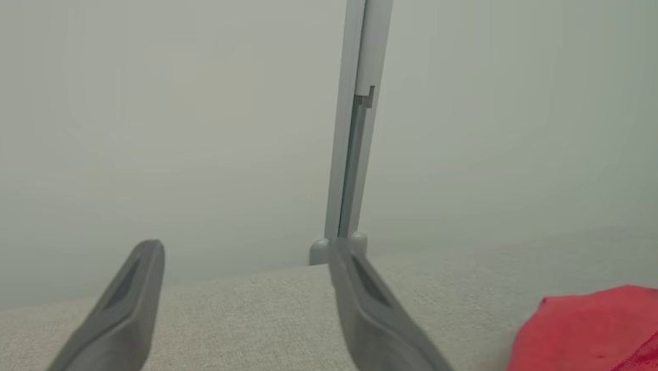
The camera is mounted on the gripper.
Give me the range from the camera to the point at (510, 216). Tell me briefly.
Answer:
In this image, the depth of the point at (510, 216) is roughly 94.3 cm.
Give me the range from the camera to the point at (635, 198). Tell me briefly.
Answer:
In this image, the depth of the point at (635, 198) is roughly 108.7 cm.
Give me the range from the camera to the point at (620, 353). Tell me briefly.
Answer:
In this image, the depth of the point at (620, 353) is roughly 22.3 cm.
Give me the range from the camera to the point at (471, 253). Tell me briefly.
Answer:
In this image, the depth of the point at (471, 253) is roughly 50.5 cm.
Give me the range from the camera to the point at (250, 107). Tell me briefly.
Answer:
In this image, the depth of the point at (250, 107) is roughly 62.1 cm.
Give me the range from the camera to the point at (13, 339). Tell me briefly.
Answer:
In this image, the depth of the point at (13, 339) is roughly 28.4 cm.
